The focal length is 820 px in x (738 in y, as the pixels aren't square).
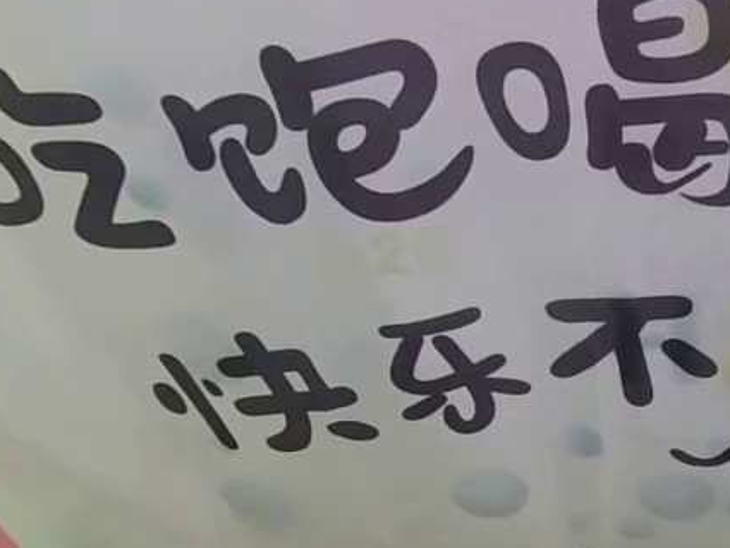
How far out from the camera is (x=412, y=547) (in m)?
0.684

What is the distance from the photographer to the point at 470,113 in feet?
1.506

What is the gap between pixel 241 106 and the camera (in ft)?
1.547

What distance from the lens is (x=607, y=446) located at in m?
0.570

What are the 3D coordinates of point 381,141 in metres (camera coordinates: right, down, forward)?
(0.011, -0.076, 0.472)

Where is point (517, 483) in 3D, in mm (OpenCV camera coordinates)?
(110, 176, 616)

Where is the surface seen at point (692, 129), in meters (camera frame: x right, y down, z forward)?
(0.168, -0.087, 0.423)

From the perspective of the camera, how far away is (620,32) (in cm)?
41.4

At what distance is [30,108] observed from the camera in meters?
0.507

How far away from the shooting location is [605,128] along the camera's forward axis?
44.4cm

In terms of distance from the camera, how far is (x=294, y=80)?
0.460m

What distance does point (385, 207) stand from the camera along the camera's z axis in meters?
0.494
